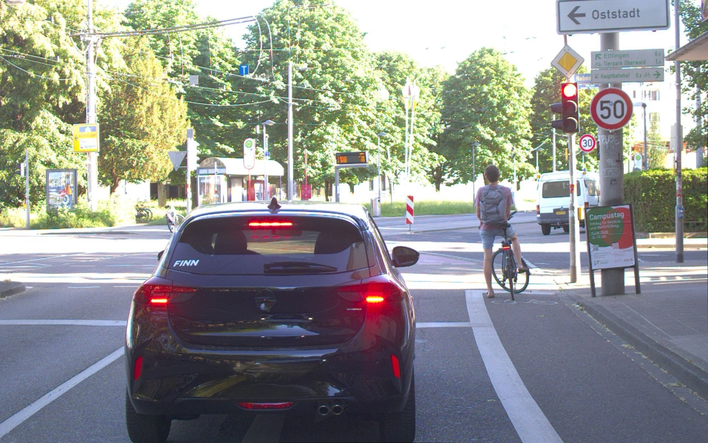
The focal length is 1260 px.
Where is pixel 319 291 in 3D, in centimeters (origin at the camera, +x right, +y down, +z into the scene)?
(-18, 41, 696)

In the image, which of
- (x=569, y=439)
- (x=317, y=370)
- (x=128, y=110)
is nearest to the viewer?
(x=317, y=370)

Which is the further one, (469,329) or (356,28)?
(356,28)

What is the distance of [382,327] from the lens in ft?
23.0

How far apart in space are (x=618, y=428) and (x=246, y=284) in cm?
279

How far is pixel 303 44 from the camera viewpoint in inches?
2892

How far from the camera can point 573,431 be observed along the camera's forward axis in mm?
8177

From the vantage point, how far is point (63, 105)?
6009cm

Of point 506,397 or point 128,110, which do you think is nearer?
point 506,397

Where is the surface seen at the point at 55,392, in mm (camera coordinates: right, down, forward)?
(-2241, 1319, 9549)

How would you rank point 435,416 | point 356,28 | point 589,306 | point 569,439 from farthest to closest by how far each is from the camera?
point 356,28, point 589,306, point 435,416, point 569,439

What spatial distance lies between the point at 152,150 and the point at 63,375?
53.5 m

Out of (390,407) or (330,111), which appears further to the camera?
(330,111)

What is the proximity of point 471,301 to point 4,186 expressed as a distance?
4920 cm

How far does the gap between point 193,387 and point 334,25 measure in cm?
6915

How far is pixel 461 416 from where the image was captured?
8.68 meters

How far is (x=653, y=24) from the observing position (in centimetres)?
1729

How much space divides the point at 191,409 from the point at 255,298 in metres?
0.71

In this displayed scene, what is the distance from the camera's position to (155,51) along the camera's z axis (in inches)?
2509

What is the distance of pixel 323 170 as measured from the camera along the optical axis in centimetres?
7529

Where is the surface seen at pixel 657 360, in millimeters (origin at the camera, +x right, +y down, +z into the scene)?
(2740, 1278, 11333)

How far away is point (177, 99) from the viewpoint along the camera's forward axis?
63.5 metres

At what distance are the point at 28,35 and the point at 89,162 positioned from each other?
22.2ft
